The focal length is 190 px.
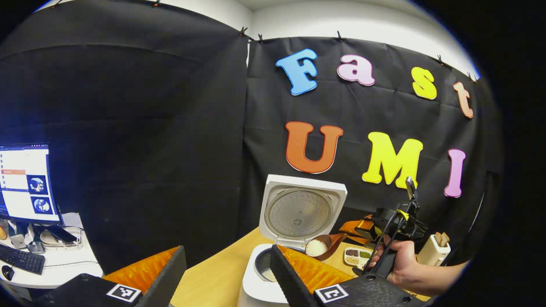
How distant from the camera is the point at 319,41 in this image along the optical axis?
0.965 metres

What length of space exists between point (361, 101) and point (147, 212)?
1250 mm

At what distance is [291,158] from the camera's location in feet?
3.375

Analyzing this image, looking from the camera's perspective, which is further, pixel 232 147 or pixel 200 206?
pixel 232 147

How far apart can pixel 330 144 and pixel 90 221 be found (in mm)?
1215

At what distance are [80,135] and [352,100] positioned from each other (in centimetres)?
127.3

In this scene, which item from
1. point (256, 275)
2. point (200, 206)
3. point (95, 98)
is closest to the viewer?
point (256, 275)

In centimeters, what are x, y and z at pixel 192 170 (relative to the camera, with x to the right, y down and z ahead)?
(-39.1, 9.0, 83.4)

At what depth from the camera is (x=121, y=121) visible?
531 millimetres

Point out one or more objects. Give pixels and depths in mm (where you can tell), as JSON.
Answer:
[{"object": "table", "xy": [207, 293], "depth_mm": 339}, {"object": "wooden spoon", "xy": [322, 245]}, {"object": "rice cooker", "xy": [265, 293], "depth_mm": 257}]

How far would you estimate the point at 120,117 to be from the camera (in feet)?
1.720

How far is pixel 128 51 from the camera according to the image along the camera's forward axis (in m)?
0.475

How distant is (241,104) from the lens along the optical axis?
1.068 m

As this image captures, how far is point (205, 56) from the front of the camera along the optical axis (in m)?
0.825

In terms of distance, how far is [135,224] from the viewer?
58.3cm

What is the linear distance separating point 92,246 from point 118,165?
44.8 centimetres

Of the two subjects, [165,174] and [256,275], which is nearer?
[256,275]

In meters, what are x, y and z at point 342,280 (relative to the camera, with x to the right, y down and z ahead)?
(0.049, 0.083, 0.080)
